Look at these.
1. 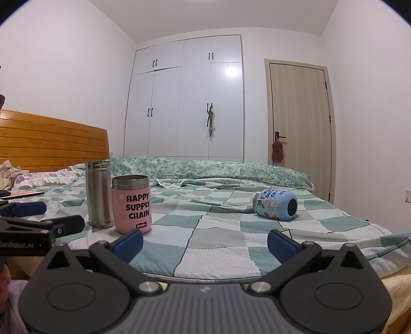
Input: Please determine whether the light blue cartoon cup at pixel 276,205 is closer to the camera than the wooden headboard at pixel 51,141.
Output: yes
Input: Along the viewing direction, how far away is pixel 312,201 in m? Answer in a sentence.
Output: The depth is 0.60 meters.
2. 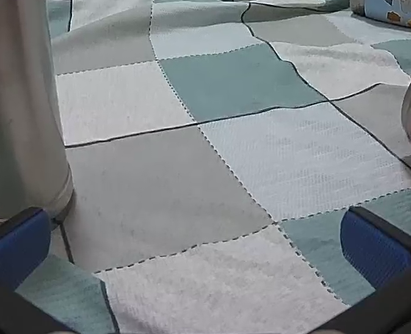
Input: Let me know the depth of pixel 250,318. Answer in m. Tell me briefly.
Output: About 0.18 meters.
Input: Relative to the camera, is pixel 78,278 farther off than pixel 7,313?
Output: yes
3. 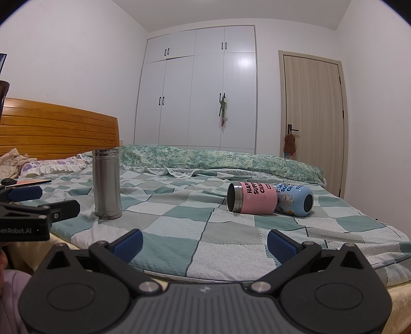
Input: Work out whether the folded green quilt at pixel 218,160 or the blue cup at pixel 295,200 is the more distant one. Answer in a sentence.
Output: The folded green quilt is farther.
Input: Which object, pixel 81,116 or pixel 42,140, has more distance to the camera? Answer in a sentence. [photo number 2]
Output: It's pixel 81,116.
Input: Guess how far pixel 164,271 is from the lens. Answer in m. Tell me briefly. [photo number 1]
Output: Close to 0.21 meters.
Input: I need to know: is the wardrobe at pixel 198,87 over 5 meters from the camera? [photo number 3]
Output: no
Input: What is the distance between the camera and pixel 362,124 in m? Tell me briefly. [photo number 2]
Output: Depth: 0.31 meters.
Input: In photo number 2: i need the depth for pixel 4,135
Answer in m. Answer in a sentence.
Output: I'd say 0.19 meters.
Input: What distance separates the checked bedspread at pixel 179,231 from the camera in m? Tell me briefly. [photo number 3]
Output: 0.33 meters or so.
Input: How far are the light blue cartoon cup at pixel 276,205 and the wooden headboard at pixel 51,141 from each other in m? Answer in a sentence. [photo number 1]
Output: They're about 1.89 meters apart.
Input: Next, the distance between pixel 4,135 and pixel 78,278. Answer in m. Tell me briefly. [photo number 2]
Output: Roughly 0.07 meters in a straight line.
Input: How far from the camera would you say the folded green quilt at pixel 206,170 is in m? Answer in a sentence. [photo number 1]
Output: That's 1.23 meters.
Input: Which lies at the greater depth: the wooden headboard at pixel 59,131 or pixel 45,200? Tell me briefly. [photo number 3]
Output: The wooden headboard at pixel 59,131, I'd say.
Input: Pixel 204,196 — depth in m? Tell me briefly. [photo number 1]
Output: About 0.88 meters.
